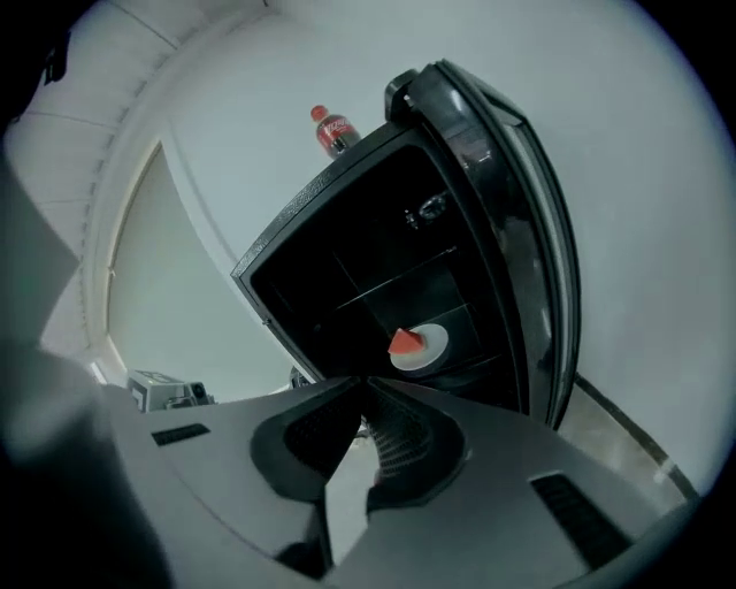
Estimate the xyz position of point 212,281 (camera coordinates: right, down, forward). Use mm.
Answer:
(-774, -60, 696)

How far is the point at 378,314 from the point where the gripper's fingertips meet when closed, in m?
0.50

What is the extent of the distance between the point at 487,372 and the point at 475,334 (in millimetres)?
238

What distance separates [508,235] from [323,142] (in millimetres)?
307

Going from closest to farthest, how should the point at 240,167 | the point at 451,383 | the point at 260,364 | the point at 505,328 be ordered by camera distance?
the point at 505,328 < the point at 240,167 < the point at 451,383 < the point at 260,364

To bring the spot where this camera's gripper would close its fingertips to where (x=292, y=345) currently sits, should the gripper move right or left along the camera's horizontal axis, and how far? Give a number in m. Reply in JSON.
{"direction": "left", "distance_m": 0.134}

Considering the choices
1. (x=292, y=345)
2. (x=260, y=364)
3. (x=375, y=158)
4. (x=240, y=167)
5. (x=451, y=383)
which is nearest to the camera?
(x=375, y=158)

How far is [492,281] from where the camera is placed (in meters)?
0.19

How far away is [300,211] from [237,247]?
63.0cm

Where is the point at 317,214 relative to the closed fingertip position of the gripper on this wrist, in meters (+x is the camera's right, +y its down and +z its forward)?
(-0.057, -0.154, 0.100)

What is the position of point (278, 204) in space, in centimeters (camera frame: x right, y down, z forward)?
(-31.1, -31.3, 53.3)

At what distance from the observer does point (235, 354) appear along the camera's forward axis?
0.87m

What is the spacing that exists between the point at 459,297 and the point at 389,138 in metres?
0.49

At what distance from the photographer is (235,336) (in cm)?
81.3

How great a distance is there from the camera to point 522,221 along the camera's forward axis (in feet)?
0.38

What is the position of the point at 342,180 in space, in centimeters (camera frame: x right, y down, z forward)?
(-2.9, -13.1, 17.9)

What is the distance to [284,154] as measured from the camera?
46.4 cm

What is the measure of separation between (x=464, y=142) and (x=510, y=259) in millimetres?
120

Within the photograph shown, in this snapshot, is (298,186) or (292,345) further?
(298,186)

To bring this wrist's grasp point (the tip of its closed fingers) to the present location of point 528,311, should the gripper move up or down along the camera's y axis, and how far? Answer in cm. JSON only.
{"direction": "up", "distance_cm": 3.2}

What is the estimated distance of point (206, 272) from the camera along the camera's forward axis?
680 mm

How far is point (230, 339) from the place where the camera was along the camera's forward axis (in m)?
0.82

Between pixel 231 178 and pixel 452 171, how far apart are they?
2.635ft

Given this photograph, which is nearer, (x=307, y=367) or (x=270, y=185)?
(x=307, y=367)

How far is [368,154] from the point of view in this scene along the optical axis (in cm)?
16.2

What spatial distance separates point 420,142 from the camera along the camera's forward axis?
0.477 feet

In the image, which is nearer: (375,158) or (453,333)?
(375,158)
